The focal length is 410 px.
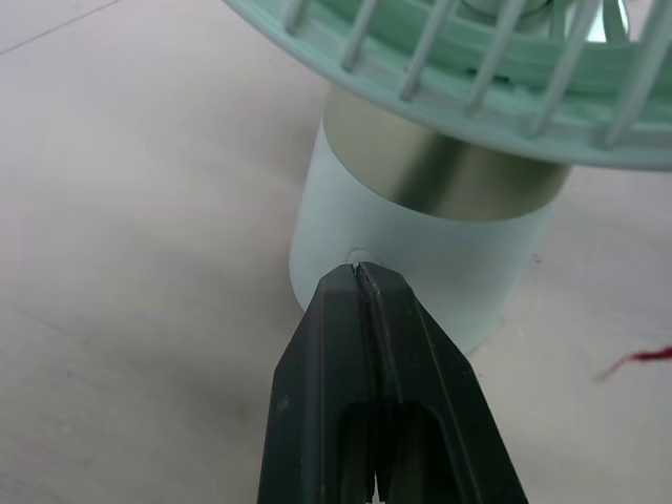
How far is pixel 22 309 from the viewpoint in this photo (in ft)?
0.406

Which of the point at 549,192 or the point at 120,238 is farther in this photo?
the point at 120,238

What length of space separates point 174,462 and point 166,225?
8.0 centimetres

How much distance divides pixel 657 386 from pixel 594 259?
0.050 m

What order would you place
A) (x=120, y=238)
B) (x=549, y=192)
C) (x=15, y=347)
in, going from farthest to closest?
(x=120, y=238)
(x=15, y=347)
(x=549, y=192)

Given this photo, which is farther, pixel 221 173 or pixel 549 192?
pixel 221 173

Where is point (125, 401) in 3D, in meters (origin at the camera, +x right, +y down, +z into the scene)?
(-0.057, 0.041, 0.111)

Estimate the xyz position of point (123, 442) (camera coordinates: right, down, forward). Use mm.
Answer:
(-55, 50, 105)

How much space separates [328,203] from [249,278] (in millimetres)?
47

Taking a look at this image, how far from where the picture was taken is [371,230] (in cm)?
9.8

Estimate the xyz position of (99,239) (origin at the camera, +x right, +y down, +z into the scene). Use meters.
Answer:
(-0.082, -0.003, 0.141)

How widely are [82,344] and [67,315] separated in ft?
0.039

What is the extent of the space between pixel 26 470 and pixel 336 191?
0.102 m

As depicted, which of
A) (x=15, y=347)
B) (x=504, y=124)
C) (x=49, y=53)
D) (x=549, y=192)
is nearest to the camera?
(x=504, y=124)

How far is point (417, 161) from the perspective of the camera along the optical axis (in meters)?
0.085

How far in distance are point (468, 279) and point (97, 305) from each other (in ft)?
0.362

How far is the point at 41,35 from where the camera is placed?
8.57 inches

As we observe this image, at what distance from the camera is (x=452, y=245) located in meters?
0.095

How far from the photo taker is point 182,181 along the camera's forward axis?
0.162 metres

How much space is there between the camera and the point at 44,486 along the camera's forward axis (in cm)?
9.8

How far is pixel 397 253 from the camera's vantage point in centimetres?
9.8

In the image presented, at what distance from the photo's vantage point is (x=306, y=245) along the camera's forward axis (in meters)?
0.123
